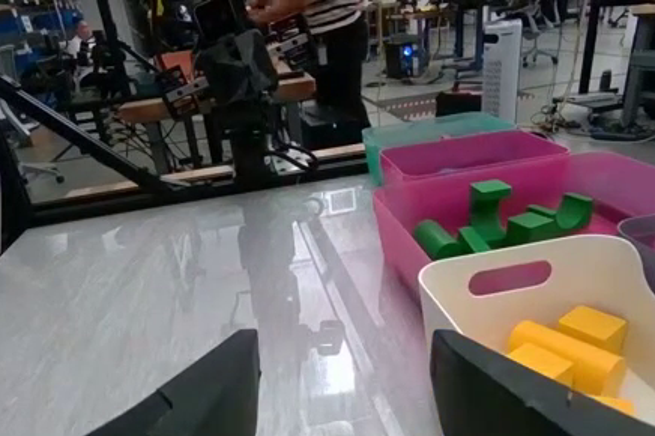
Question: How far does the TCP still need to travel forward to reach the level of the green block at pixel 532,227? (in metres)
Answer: 0.339m

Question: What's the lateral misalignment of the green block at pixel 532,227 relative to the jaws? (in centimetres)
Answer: 21.0cm to the right

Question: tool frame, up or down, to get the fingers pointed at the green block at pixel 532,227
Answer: down

